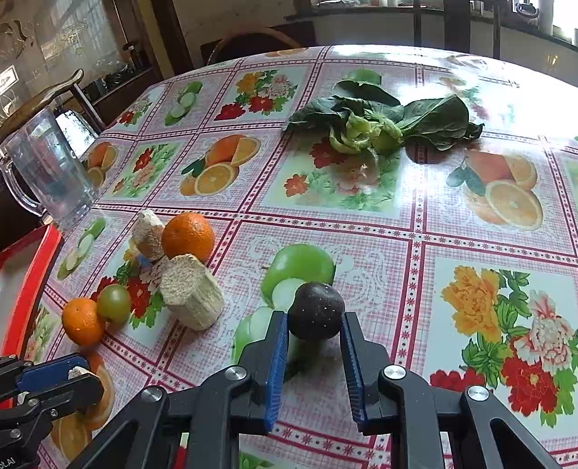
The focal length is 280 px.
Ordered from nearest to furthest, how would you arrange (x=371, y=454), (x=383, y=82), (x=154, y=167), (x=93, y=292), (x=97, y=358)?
(x=371, y=454)
(x=97, y=358)
(x=93, y=292)
(x=383, y=82)
(x=154, y=167)

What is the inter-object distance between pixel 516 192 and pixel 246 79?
337mm

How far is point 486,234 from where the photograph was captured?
0.14 m

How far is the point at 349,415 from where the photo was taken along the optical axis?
10.3cm

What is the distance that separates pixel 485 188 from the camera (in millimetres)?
164

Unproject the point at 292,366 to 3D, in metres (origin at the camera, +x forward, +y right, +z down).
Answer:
(0.126, 0.001, 0.064)

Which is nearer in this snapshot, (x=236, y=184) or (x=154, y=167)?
(x=236, y=184)

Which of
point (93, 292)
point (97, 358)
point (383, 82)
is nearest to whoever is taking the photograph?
point (97, 358)

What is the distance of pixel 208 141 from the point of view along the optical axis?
29.7cm

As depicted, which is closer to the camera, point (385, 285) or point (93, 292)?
point (385, 285)

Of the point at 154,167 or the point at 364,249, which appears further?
the point at 154,167

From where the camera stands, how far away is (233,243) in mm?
190

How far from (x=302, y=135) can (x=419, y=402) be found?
24.1cm

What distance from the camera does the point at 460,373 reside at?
0.329ft

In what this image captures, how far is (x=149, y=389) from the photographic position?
6.8 cm

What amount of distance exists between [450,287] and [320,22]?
1.55 metres

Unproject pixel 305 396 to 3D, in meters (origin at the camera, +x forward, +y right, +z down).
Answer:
(0.114, 0.007, 0.074)

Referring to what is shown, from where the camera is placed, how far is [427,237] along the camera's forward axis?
0.15 meters

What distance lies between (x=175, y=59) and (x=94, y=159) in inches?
59.50

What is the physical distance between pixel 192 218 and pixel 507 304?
0.636 ft

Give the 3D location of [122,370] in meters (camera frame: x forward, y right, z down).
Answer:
(0.140, -0.108, 0.084)

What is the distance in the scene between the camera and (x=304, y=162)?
0.753 ft

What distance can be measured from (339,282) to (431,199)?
8.7 cm
